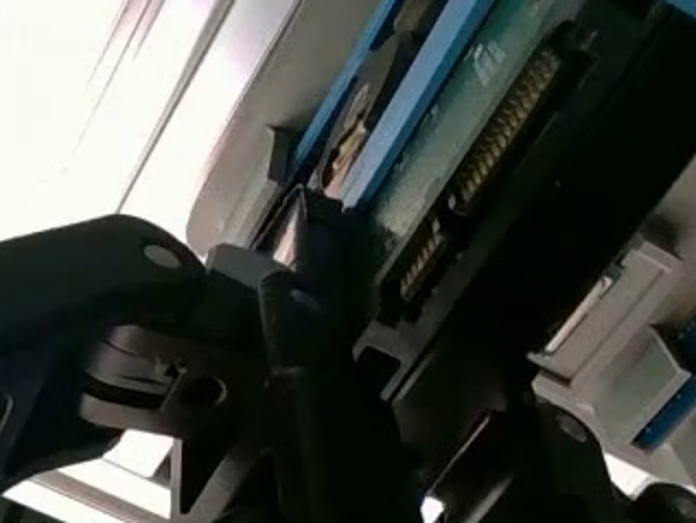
The depth of the disk at (541, 95) is 113 mm.
The depth of the surface at (454, 200) is 123 mm.
The depth of the surface at (93, 427) is 104 mm.
The depth of the surface at (268, 484) is 92 mm.
The depth of the surface at (213, 333) is 110 mm.
